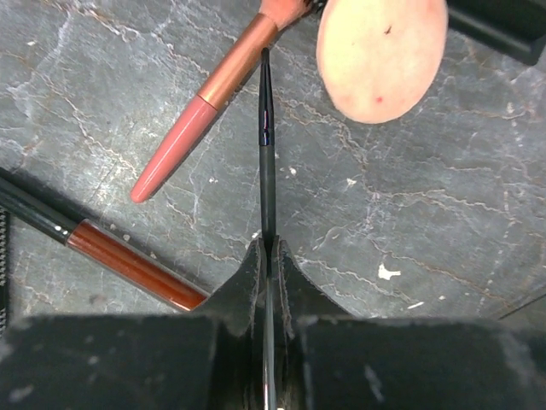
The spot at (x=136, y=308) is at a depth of 16.5cm.
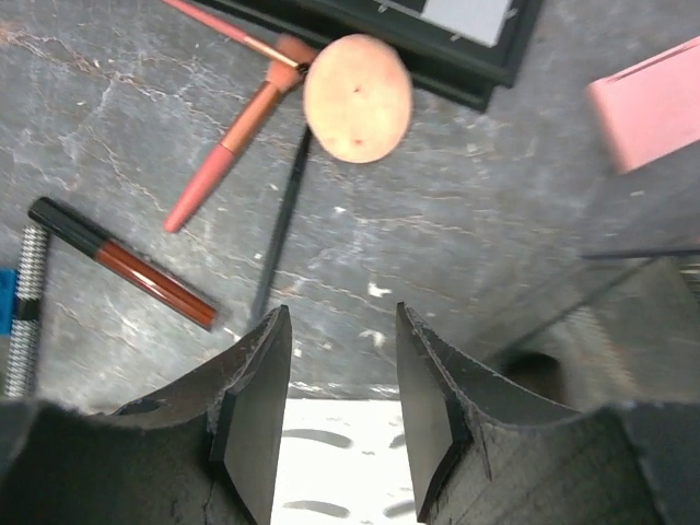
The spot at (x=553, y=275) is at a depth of 25.6cm.
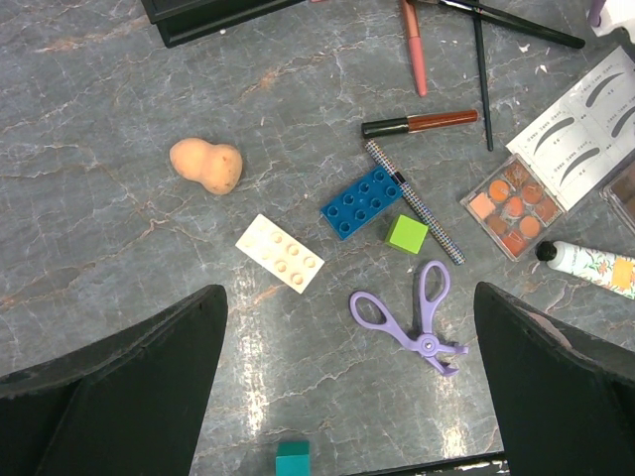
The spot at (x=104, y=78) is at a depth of 36.3cm.
